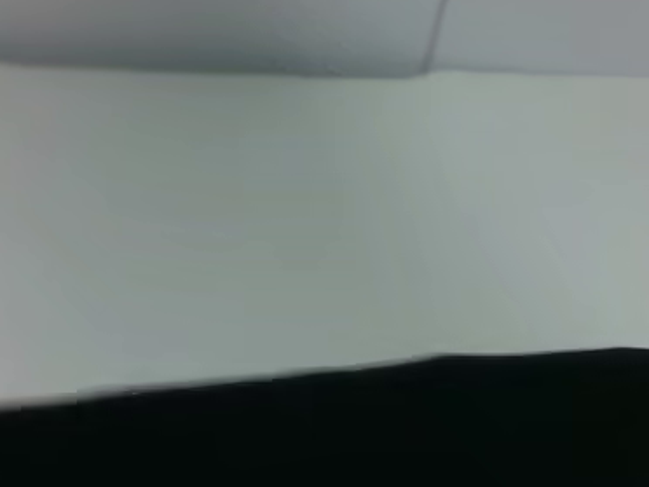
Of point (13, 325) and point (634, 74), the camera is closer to point (13, 325).
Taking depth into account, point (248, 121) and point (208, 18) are 12 centimeters apart.
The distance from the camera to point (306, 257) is 57 centimeters.
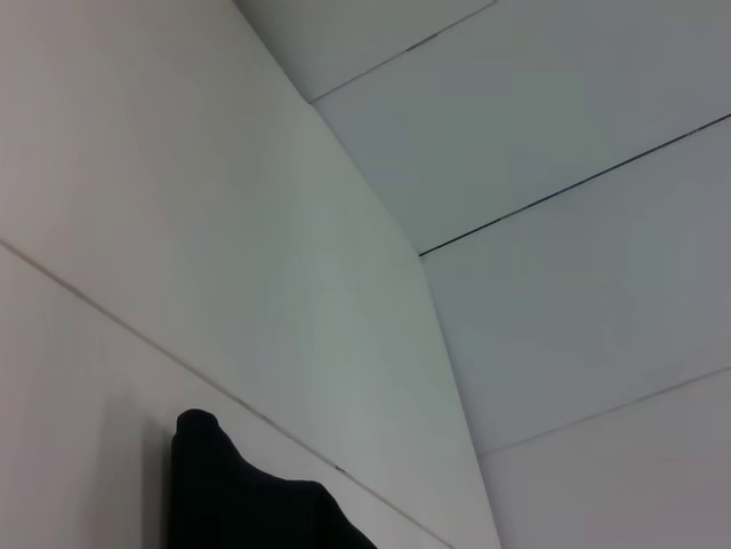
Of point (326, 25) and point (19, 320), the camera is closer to point (19, 320).
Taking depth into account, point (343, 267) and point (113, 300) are 44 centimeters apart.
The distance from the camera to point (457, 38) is 96 centimeters.
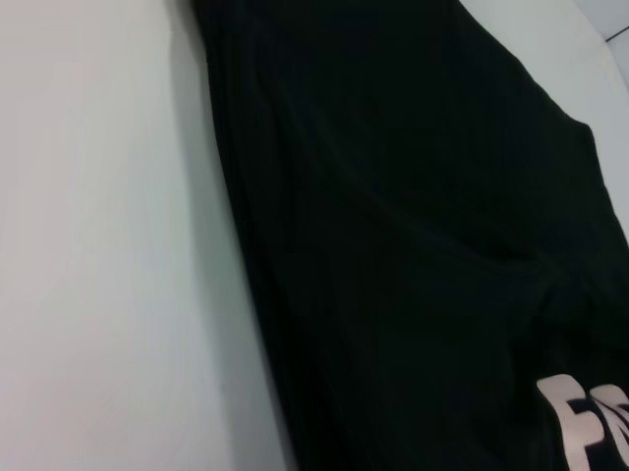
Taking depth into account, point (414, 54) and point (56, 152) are 29 centimeters apart.
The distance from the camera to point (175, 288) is 20 centimeters.
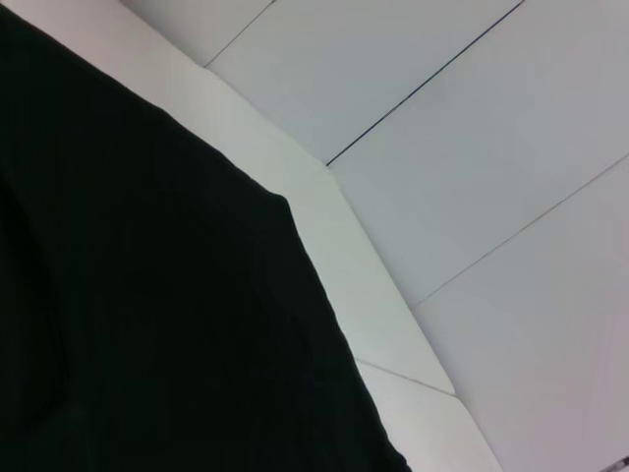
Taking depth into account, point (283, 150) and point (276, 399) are 66 centimeters apart.
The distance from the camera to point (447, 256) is 113 centimeters.
